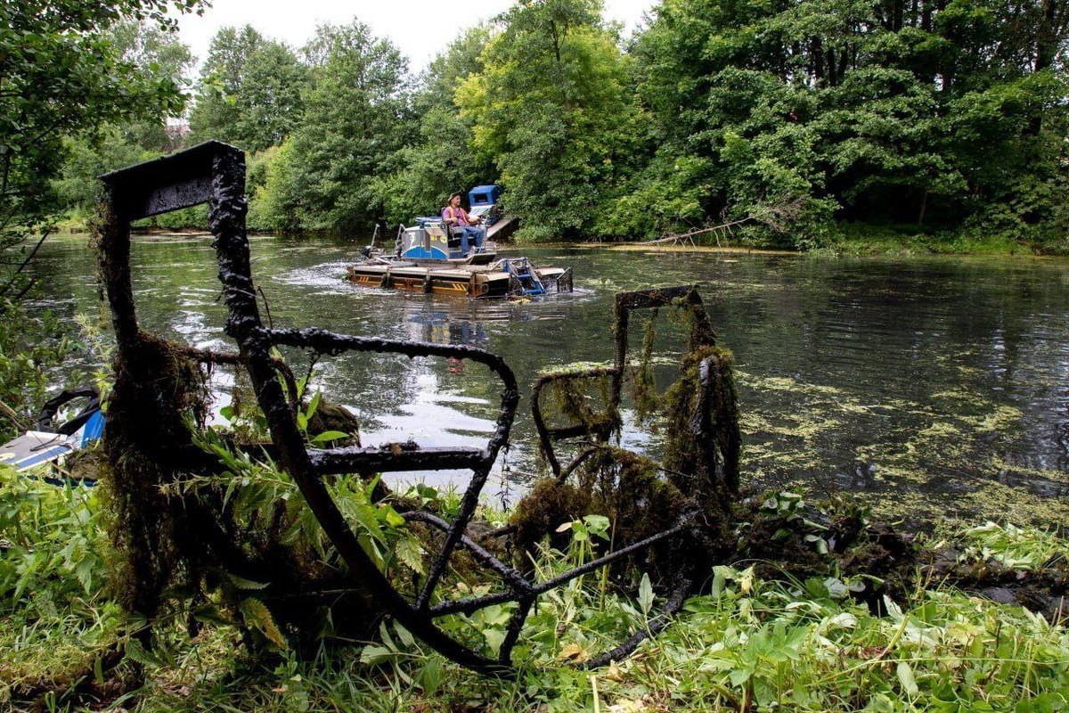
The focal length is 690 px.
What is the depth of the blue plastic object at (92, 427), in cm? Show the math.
Edges: (98, 410), (85, 448)
Physical size ≈ 26.6 cm
Size in pixels = √((98 - 85)² + (448 - 410)²) = 40 px
Distance = focal length · physical size / size in pixels = 690 · 26.6 / 40 = 458.9 cm
